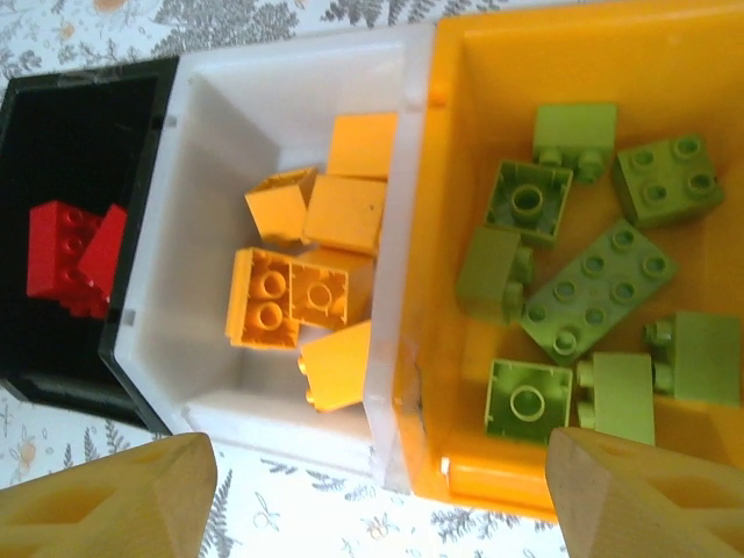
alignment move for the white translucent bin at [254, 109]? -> left 6.1 cm, up 5.2 cm
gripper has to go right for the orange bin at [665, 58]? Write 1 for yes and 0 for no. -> 1
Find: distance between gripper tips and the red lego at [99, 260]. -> approx. 19.9 cm
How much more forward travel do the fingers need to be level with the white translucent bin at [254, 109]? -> approx. 17.4 cm
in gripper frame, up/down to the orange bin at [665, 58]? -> up 7.5 cm
